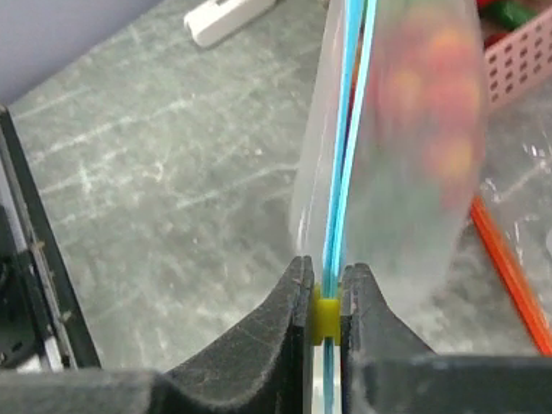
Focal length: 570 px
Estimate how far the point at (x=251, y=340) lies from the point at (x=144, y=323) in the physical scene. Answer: 42.5 centimetres.
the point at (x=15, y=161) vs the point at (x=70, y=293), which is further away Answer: The point at (x=15, y=161).
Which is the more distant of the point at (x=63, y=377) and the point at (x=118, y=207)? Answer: The point at (x=118, y=207).
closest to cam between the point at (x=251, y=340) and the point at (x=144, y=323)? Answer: The point at (x=251, y=340).
